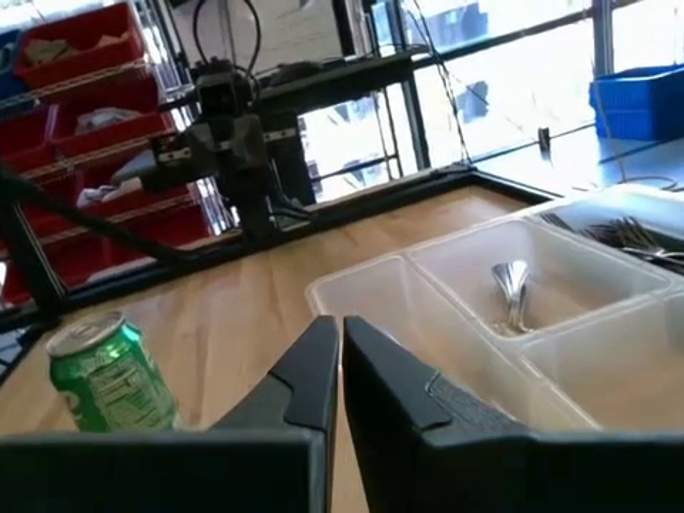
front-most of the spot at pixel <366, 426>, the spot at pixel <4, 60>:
The spot at pixel <366, 426>
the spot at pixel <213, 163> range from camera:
22 inches
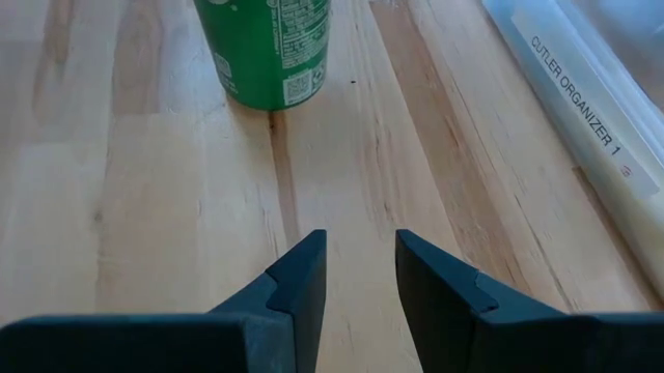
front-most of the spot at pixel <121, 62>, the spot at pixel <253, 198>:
The spot at pixel <253, 198>
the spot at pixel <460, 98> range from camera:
9 inches
